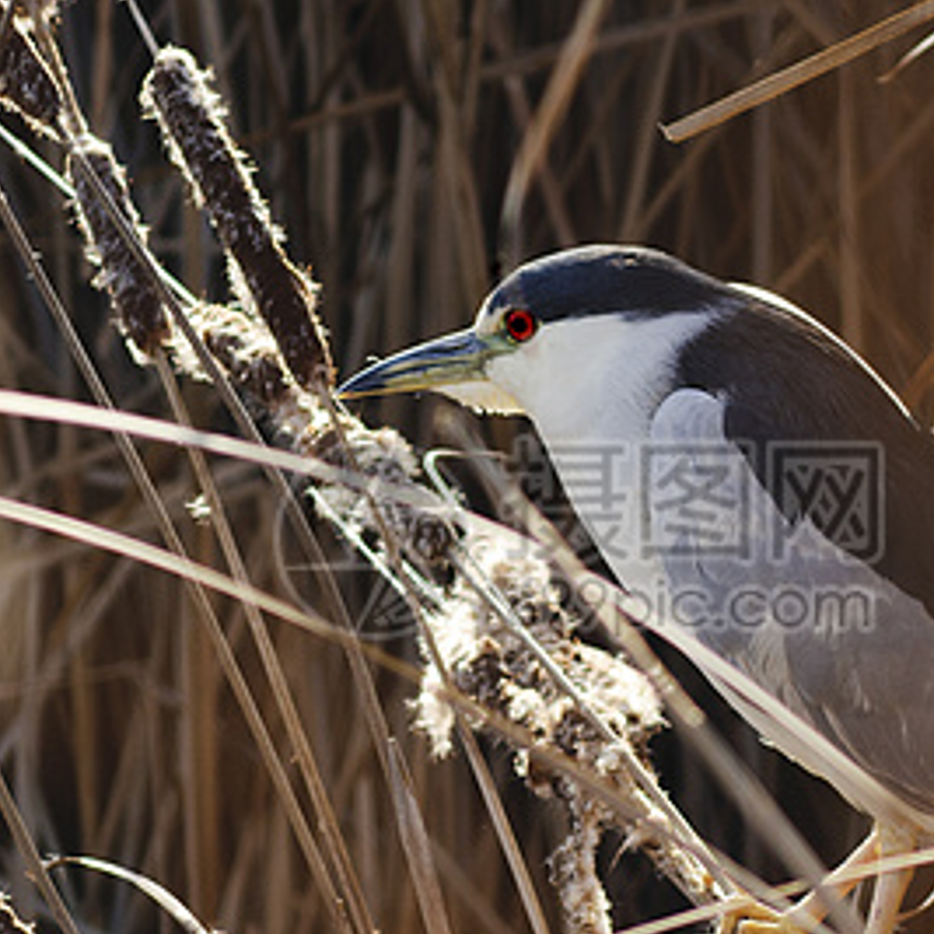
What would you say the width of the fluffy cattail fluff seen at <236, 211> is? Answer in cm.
2.5 cm
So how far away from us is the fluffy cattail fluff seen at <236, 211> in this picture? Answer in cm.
121.6 cm
